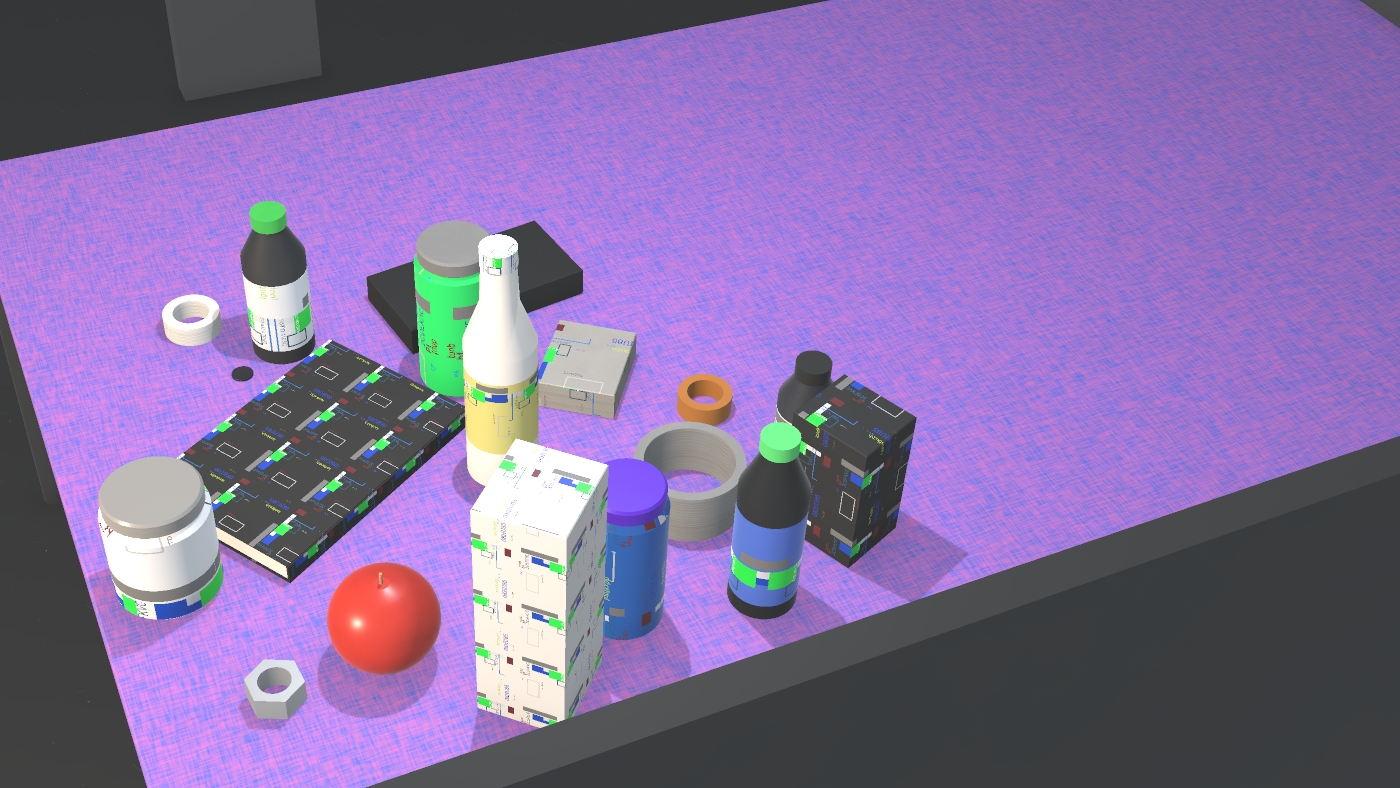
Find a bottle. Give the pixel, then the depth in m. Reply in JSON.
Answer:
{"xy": [769, 526], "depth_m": 1.322}

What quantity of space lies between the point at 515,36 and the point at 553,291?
1.742 meters

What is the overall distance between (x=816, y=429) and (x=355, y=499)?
14.91 inches

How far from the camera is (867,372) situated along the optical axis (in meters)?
1.621

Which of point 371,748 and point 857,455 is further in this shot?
point 857,455

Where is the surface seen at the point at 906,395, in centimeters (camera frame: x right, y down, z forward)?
(18.7, 0.1, 160.1)

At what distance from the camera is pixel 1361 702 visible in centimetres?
97.2

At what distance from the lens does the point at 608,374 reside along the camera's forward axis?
1.555m

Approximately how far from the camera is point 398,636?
50.50 inches

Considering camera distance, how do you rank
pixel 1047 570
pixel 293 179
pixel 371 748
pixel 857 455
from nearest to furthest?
pixel 1047 570 < pixel 371 748 < pixel 857 455 < pixel 293 179

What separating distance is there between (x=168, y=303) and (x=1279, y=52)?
4.292 ft

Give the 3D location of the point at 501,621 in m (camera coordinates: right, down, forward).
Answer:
(-0.138, 0.159, 1.235)

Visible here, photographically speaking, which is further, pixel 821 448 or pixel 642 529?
pixel 821 448

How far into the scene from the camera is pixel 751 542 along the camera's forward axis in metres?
1.340

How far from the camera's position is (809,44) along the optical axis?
6.722ft

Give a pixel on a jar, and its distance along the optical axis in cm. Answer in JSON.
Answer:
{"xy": [160, 537], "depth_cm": 129.8}

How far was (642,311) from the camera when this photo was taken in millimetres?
1668

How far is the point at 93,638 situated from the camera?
2176 millimetres

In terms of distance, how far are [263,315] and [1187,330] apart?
860mm
